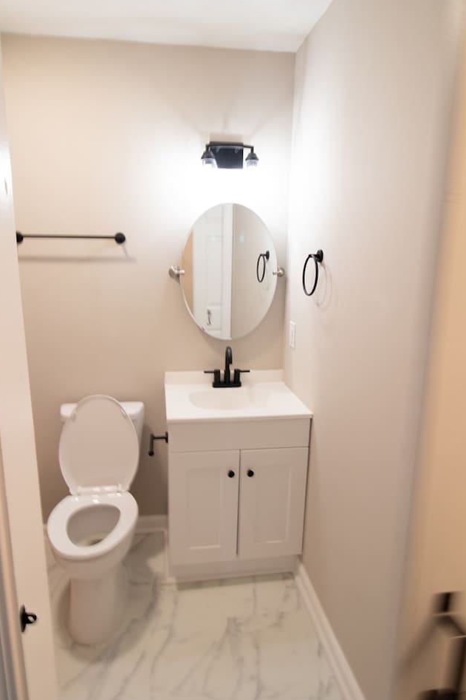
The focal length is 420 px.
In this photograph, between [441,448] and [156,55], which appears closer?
[441,448]

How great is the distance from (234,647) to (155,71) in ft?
8.40

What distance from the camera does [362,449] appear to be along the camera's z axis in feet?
4.60

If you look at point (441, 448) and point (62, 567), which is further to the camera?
point (62, 567)

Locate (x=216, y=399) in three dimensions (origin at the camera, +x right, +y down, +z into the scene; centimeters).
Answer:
(-9, 26, 221)

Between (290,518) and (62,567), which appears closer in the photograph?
(62,567)

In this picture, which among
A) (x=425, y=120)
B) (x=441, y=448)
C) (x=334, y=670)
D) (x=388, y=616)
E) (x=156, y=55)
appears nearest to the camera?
(x=441, y=448)

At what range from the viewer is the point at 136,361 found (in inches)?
88.5

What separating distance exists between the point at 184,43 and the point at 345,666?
106 inches

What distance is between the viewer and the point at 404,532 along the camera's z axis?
109 cm

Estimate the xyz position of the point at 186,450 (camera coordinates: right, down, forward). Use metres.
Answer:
(-0.20, 0.44, 1.87)

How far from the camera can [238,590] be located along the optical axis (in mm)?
2019

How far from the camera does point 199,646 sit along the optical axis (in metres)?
1.72

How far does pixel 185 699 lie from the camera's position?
4.96ft

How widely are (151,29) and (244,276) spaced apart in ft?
3.84

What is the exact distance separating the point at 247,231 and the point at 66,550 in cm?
166

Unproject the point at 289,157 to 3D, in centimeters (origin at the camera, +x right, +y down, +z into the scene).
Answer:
(29, -99, 217)

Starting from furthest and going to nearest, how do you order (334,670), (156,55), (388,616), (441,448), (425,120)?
(156,55) → (334,670) → (388,616) → (425,120) → (441,448)

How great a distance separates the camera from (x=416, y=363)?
713 mm

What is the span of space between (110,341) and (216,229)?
799 millimetres

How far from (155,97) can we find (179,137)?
21cm

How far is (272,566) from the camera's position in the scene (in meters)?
2.12

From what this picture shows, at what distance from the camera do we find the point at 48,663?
956mm
